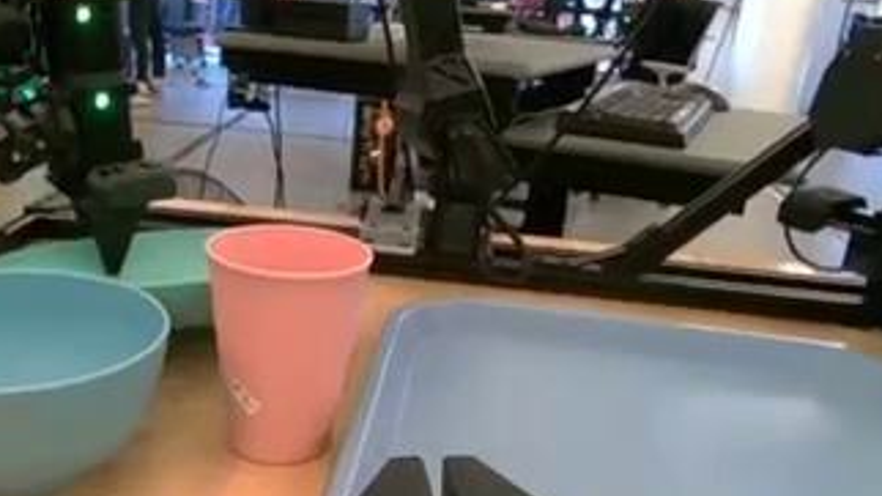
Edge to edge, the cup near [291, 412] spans 2.7 inches.
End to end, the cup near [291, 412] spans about 5.0 inches.
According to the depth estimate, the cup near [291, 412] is 17.9 inches from the camera.
